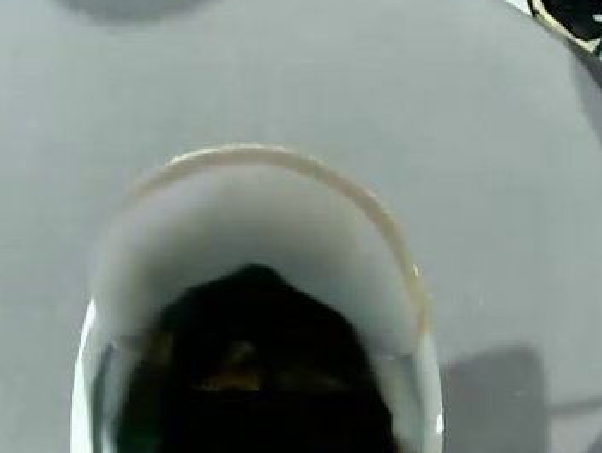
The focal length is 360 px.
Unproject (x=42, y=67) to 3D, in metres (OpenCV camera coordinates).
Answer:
(-0.156, -0.096, 0.163)

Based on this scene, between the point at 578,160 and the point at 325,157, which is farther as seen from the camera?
the point at 578,160

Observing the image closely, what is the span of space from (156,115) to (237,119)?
0.04 metres

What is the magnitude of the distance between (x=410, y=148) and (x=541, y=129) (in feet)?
0.35

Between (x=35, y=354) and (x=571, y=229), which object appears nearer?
(x=35, y=354)

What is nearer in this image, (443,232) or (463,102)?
(443,232)

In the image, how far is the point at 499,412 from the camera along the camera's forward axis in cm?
14.4

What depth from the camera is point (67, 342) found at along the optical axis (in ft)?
0.42

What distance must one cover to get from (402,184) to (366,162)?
0.067ft

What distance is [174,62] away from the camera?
0.567 feet

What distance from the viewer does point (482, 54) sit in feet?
0.68

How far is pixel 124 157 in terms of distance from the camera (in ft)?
0.51

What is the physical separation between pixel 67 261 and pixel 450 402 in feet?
0.61

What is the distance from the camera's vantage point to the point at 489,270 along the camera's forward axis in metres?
0.16

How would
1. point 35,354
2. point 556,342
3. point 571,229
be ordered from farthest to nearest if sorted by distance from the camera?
point 571,229 → point 556,342 → point 35,354

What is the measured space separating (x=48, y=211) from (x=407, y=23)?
23.6 cm

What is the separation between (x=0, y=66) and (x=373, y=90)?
23.9 centimetres

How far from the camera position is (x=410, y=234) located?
163 mm

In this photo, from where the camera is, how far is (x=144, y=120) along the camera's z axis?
161 mm

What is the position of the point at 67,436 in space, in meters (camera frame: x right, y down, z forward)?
(-0.103, 0.095, 0.117)

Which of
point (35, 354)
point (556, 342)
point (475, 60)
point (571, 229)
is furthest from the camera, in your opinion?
point (475, 60)

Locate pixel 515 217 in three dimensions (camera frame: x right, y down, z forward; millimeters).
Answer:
(117, -5, 174)

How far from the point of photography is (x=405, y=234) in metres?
0.16
